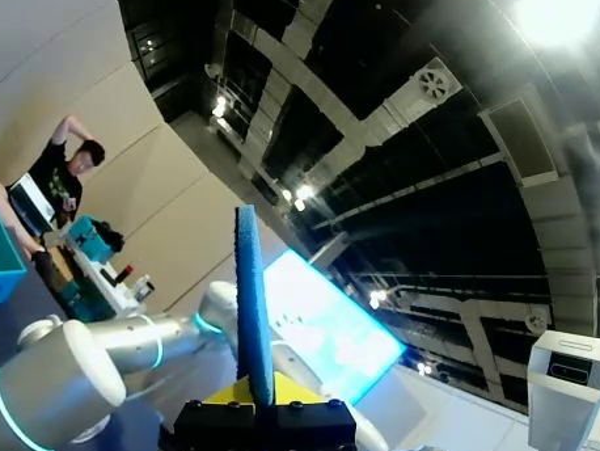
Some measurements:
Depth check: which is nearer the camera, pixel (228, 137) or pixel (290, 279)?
pixel (290, 279)
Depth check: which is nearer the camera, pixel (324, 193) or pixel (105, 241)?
pixel (105, 241)
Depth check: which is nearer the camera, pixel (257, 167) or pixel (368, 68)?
pixel (368, 68)
